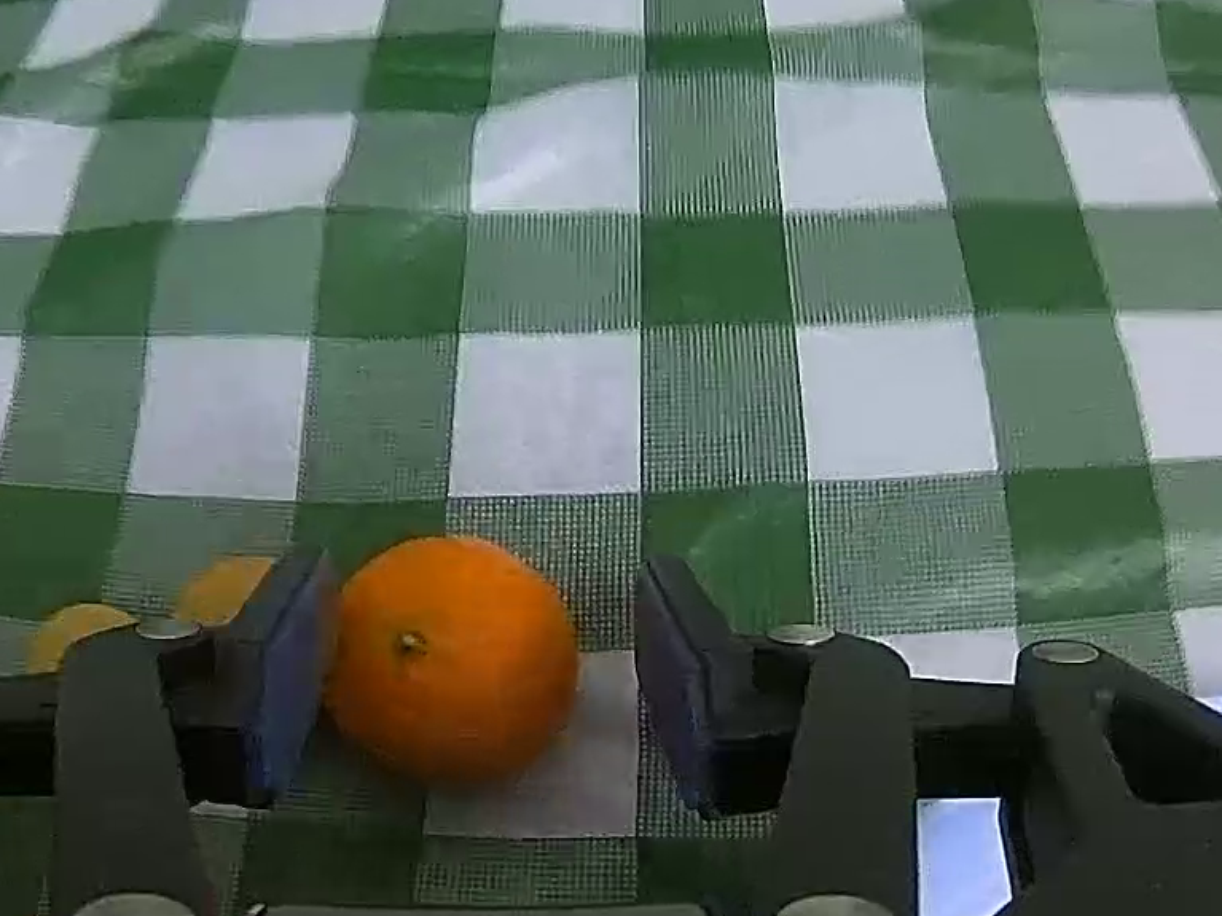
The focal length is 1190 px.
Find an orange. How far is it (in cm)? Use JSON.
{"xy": [458, 644], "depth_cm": 16.1}
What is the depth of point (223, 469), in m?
0.211
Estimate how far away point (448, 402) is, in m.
0.212
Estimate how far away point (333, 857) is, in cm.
16.8
